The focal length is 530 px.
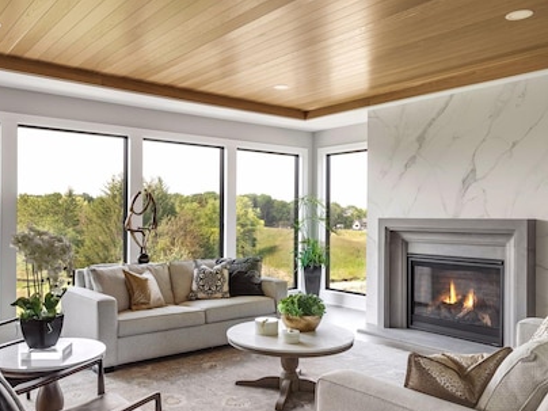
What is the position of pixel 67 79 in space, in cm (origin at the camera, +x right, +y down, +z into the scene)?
(-191, -116, 481)

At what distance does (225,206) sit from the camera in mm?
6911

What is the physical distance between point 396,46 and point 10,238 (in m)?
3.93

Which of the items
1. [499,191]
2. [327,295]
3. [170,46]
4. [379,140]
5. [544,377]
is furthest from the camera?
[327,295]

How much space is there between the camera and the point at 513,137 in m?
4.99

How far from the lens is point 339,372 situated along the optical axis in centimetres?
231

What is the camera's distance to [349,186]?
7470 millimetres

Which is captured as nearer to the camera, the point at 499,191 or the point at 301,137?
the point at 499,191

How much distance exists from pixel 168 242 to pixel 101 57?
2512 mm

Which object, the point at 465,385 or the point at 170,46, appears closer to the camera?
the point at 465,385

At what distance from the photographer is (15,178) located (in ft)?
16.7

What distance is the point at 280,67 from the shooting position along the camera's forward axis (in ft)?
15.7

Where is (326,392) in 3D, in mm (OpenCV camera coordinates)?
(220, 796, 2243)

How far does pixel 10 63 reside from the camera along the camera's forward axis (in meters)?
4.47

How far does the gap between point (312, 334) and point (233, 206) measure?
10.8 ft

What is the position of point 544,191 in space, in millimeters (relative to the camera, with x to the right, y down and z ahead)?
(2359, -114, 4782)

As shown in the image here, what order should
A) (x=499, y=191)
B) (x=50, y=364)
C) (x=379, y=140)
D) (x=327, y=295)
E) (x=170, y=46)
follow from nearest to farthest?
(x=50, y=364) < (x=170, y=46) < (x=499, y=191) < (x=379, y=140) < (x=327, y=295)

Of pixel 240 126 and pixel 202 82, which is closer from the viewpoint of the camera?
pixel 202 82

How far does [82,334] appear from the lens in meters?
4.42

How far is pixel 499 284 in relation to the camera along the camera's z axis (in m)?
5.13

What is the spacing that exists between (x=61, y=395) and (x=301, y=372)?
1879mm

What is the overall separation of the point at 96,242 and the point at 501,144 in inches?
165

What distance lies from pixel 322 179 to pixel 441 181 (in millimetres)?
2443
